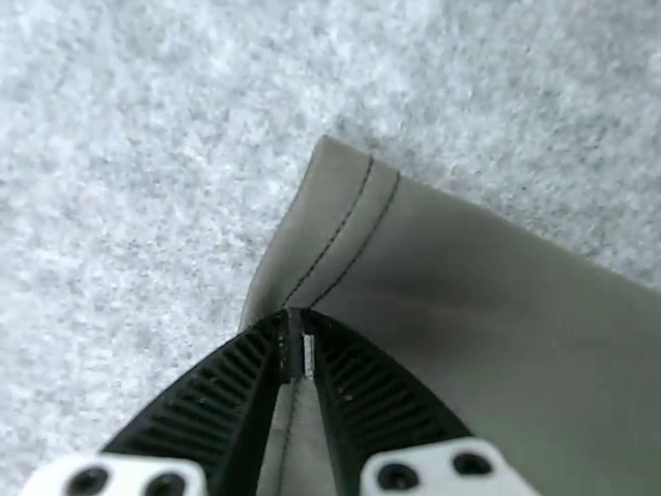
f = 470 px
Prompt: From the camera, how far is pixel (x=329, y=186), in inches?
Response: about 4.4 inches

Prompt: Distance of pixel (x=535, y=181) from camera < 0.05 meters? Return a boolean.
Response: false

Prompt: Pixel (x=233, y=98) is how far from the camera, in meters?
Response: about 0.103 meters

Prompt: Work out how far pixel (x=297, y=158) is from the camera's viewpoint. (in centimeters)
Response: about 10.7 centimeters

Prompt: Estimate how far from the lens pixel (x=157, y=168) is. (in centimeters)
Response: about 10.8 centimeters

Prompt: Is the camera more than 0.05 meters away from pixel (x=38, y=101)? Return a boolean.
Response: true

